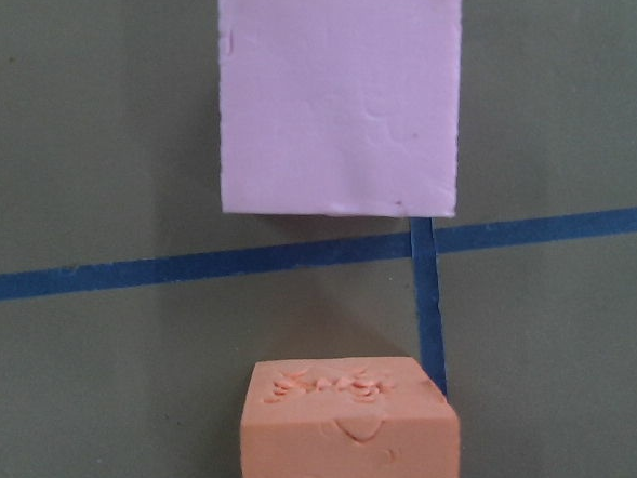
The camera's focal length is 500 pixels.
Quick check: how far is pixel (271, 341) from pixel (549, 149)? (Unit: mm)
Approx. 131 millimetres
Between pixel (303, 398) and pixel (559, 326), how far is it? (Unit: mm)
Approx. 111 millimetres
What's the camera depth reading for pixel (559, 326)? (Unit: mm)
Approx. 200 millimetres
Distance of pixel (569, 164) relative to pixel (12, 79)? (Unit: mm)
Approx. 210 millimetres
